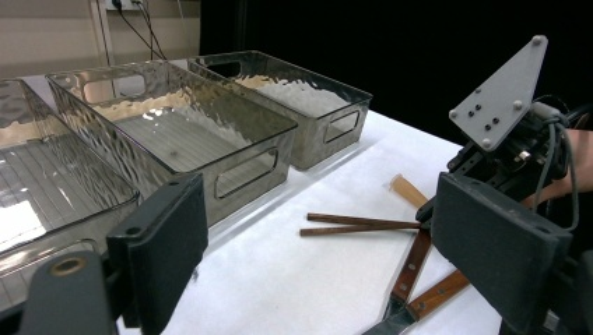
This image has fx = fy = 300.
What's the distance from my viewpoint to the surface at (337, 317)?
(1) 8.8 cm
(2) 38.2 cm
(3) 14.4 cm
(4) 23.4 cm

(4)

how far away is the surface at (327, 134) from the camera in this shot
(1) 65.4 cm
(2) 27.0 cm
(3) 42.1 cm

(3)

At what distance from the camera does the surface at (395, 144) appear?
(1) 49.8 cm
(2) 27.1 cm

(1)

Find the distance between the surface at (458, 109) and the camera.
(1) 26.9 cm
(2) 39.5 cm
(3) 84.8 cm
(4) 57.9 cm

(1)

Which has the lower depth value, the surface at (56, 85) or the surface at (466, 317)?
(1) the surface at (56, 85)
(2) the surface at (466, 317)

(2)

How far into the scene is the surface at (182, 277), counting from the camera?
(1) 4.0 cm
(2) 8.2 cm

(2)

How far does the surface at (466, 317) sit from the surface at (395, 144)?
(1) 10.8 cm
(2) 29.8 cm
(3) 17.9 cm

(2)

